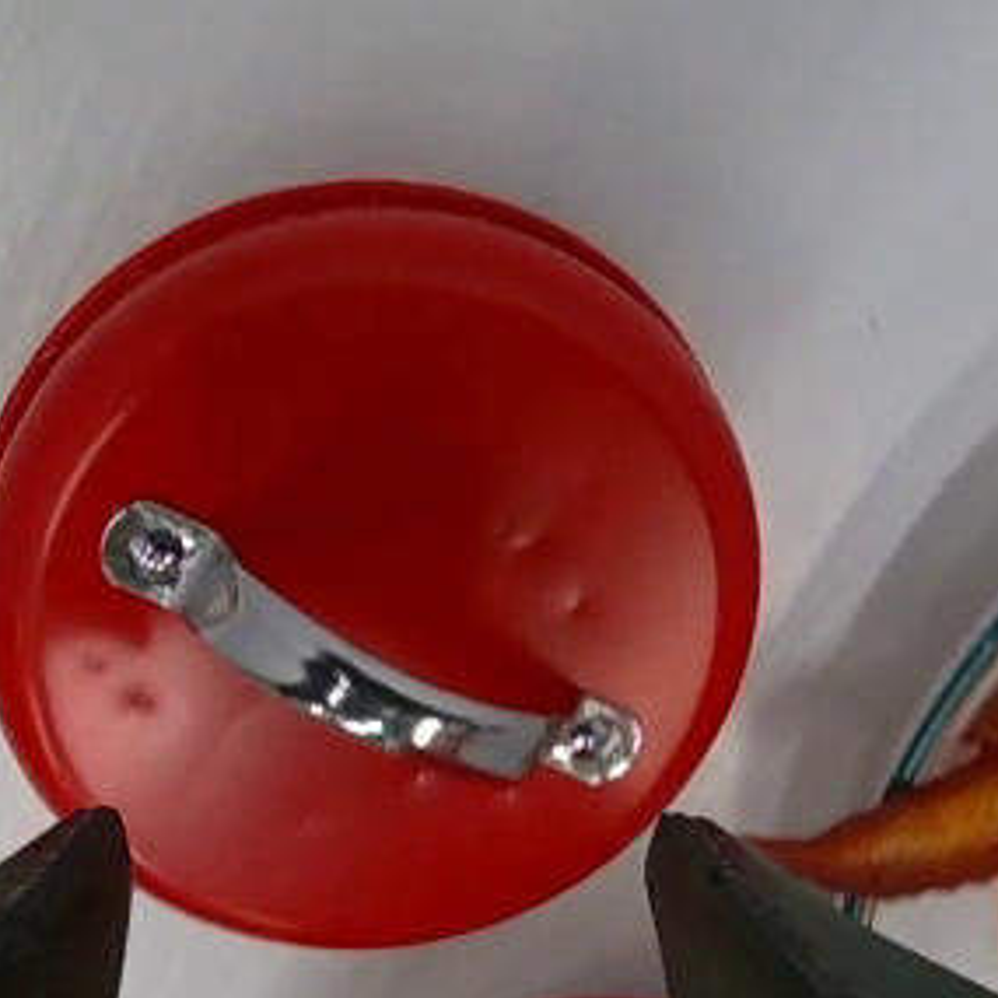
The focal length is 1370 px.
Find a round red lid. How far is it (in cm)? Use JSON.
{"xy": [365, 530], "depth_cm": 17.0}
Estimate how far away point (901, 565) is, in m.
0.210
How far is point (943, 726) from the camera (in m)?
0.198
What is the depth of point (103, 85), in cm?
16.5
